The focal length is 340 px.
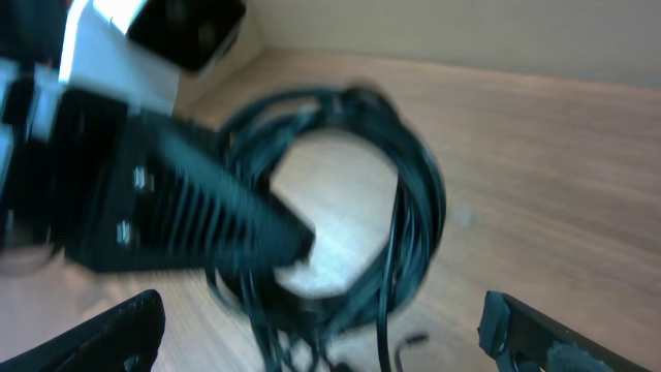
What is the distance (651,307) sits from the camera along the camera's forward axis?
26.0 centimetres

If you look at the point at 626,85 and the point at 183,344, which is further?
the point at 626,85

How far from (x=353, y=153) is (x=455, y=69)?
0.230 metres

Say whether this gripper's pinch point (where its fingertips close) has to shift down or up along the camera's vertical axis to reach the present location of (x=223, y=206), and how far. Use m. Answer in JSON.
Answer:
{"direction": "up", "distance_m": 0.028}

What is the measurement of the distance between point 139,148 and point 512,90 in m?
0.499

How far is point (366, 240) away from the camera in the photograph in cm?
38.6

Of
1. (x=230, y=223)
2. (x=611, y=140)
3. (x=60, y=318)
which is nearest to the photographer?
(x=230, y=223)

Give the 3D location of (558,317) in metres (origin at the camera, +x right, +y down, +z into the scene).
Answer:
(0.192, 0.110, 0.275)

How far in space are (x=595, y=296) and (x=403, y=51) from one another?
48.8 cm

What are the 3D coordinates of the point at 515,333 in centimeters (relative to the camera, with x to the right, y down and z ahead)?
(4.5, 3.5, 7.9)

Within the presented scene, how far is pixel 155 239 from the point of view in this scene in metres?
0.118

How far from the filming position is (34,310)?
1.606ft

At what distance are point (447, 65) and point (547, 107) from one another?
0.612ft

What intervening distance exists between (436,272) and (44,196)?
1.025 feet

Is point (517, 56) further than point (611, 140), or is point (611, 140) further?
point (517, 56)

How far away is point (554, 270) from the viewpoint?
0.984ft

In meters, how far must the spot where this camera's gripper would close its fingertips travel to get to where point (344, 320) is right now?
0.022

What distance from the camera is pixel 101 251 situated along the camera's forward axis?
117 millimetres

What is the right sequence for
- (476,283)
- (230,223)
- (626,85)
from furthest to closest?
(626,85)
(476,283)
(230,223)

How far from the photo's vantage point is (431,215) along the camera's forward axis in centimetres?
10.9

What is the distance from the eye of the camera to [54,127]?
106mm

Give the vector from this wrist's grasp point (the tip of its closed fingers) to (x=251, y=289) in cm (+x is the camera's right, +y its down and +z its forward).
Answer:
(-2.7, 0.3, 2.6)

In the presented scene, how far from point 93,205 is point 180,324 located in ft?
1.069

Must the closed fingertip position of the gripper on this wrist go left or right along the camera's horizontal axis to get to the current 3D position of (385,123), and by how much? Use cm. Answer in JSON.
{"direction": "right", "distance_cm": 2.1}

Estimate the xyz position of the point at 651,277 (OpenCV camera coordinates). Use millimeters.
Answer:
(266, 76, 273)

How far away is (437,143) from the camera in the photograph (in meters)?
0.452

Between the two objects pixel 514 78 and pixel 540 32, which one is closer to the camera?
pixel 540 32
